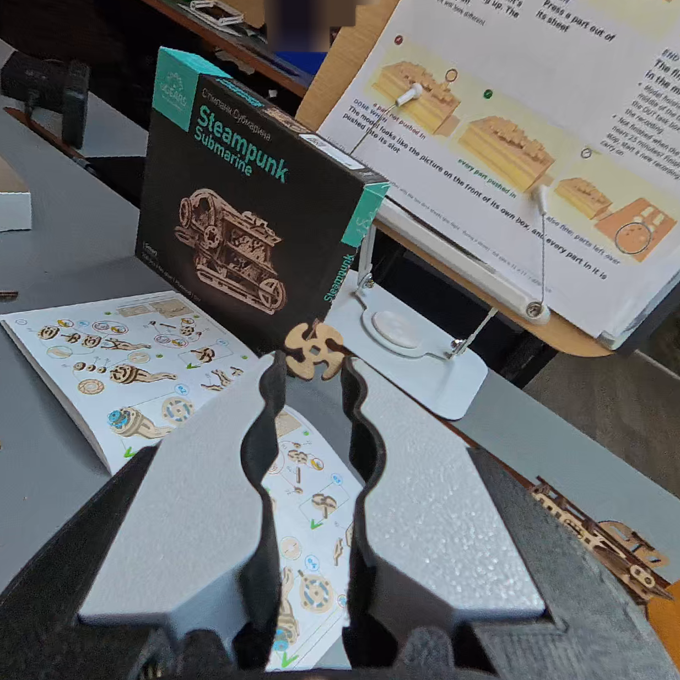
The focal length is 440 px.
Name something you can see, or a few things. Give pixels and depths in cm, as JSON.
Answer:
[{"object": "round notched wooden disc", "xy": [314, 350], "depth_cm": 15.6}, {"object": "upright kit box", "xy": [250, 211], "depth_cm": 34.4}, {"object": "stand", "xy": [594, 68], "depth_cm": 35.2}]

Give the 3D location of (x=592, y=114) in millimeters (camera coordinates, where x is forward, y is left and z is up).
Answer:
(353, -181, 155)

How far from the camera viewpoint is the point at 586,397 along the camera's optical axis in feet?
8.406

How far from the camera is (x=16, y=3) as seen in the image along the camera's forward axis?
2.984m

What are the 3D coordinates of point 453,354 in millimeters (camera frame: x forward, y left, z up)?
(518, -130, -24)

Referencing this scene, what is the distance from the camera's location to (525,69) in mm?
366

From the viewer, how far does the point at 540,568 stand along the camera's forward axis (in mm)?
66

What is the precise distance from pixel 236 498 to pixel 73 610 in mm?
29

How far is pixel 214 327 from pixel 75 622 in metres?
0.330

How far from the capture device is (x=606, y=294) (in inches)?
13.72

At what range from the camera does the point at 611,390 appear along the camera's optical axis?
2814 millimetres

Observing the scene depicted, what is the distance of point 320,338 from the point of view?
156 mm

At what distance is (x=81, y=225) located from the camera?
1.415ft

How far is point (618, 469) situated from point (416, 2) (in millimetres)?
501
